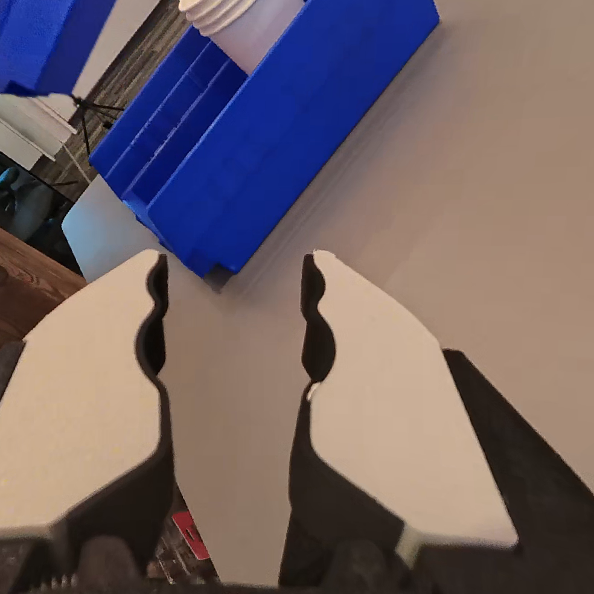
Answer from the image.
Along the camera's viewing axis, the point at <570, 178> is 0.270 meters out.
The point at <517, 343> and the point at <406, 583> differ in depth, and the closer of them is the point at <406, 583>.
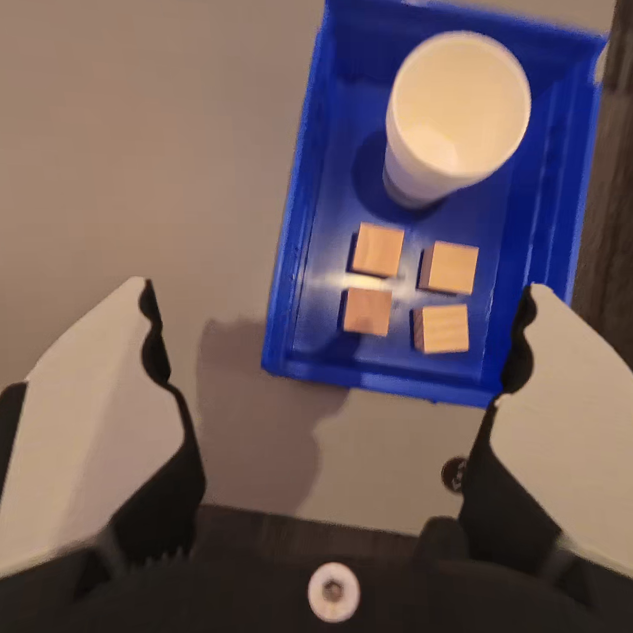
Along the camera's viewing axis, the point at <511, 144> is 0.260 meters out.
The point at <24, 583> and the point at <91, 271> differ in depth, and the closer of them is the point at <24, 583>.
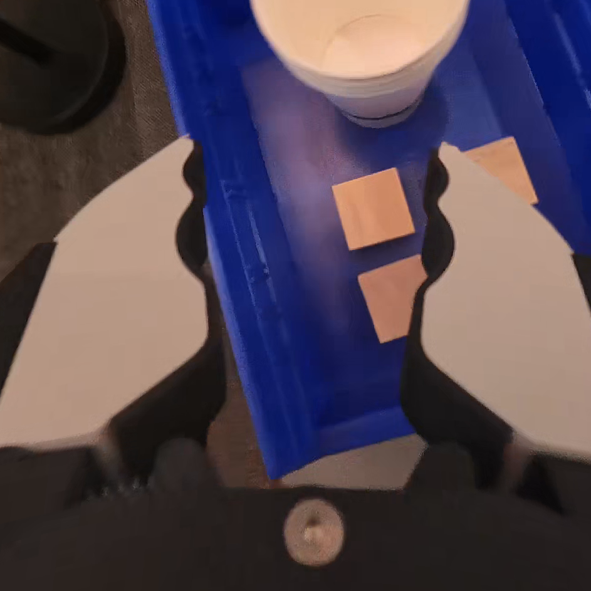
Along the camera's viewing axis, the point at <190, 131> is 0.239 meters out.
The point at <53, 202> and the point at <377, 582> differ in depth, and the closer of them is the point at <377, 582>.
